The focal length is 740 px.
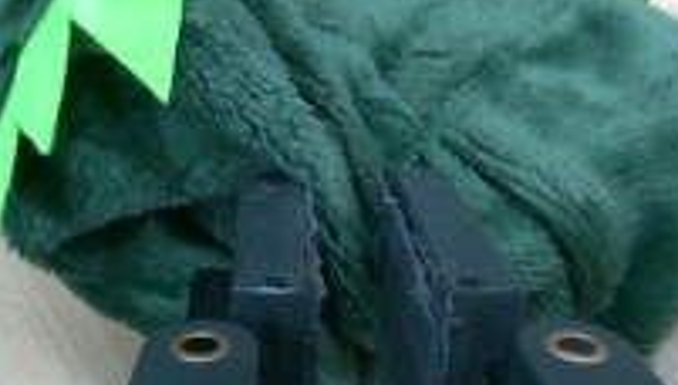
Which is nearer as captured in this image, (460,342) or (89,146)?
(460,342)

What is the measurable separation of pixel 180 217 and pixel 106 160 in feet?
0.06

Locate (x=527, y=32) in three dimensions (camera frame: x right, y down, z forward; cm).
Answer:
(3.7, -3.2, 14.9)

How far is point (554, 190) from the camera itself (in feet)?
0.41

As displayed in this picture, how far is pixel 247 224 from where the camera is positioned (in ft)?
0.29

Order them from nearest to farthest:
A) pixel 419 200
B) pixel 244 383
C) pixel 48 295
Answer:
pixel 244 383 < pixel 419 200 < pixel 48 295

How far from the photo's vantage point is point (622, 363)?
0.07 m

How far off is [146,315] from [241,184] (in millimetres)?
37

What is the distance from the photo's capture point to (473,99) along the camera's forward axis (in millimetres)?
134

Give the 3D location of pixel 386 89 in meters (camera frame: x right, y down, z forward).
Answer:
(0.008, -0.018, 0.126)

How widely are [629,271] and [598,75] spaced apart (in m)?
0.04

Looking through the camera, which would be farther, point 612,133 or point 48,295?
point 48,295

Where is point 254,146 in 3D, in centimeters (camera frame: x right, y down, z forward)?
(-1.3, -0.7, 10.7)

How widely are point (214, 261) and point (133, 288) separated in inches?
0.65

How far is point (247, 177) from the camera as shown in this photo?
108 millimetres

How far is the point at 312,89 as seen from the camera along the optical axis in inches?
4.18

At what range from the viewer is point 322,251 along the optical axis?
99 millimetres

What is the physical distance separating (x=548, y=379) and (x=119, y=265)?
8.9cm

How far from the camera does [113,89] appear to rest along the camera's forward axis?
12.2 cm

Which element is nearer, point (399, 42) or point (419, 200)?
point (419, 200)

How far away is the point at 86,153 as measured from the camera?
12.3cm

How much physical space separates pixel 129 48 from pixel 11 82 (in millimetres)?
27

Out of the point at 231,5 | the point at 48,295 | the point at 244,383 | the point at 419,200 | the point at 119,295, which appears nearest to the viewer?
the point at 244,383
